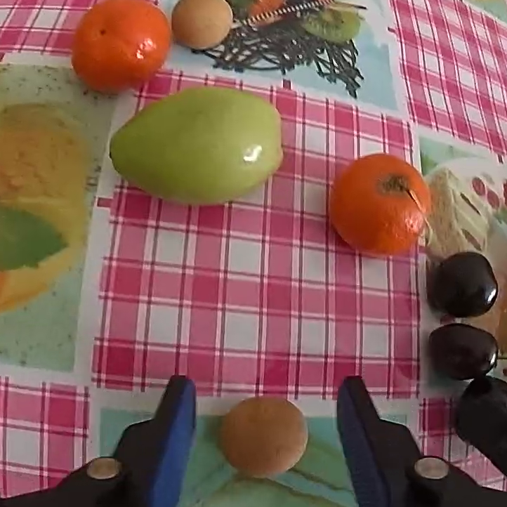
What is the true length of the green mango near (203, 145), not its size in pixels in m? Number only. 0.053
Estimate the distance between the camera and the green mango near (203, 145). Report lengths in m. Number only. 0.120
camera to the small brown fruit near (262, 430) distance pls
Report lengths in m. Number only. 0.120
